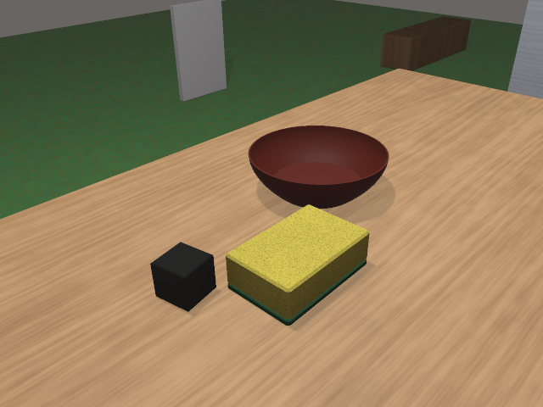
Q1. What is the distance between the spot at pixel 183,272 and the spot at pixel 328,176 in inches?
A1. approx. 10.2 inches

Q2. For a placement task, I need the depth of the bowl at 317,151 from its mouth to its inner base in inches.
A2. approx. 1.6 inches

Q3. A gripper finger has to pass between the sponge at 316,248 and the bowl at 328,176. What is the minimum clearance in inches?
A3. approx. 0.9 inches

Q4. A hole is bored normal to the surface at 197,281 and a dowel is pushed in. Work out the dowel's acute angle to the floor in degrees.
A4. approx. 0°

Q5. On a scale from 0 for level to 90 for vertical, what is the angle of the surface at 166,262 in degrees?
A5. approx. 0°

